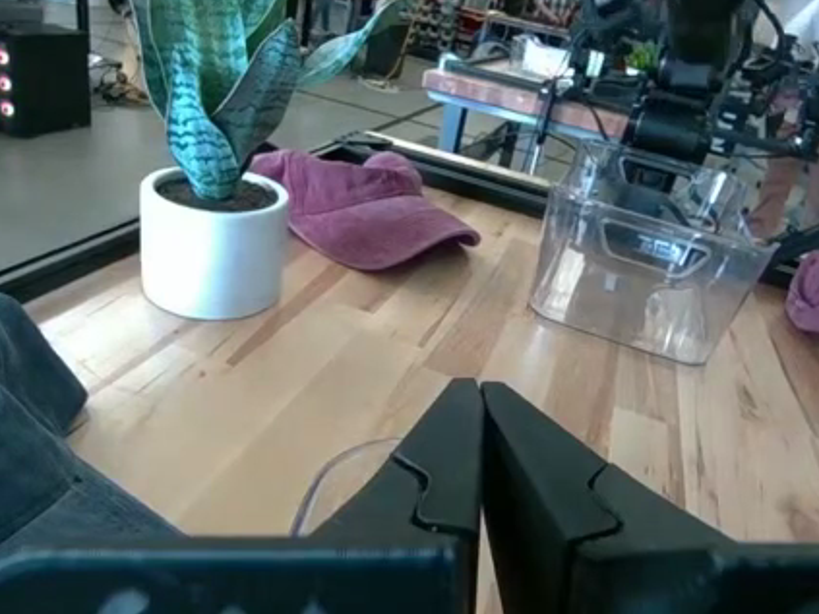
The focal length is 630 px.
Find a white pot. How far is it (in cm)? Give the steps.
Location: (210, 252)
Edges: (142, 244), (285, 244)
Size in the image = 285 − 142 = 143 px
True size ≈ 9.2 cm
Depth = focal length × true size / size in the image = 630 × 9.2 / 143 = 40.5 cm
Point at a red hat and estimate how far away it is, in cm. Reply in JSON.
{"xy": [364, 215], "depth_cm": 55.1}
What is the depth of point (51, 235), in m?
2.37
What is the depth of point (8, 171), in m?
2.81
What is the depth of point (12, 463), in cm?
22.0
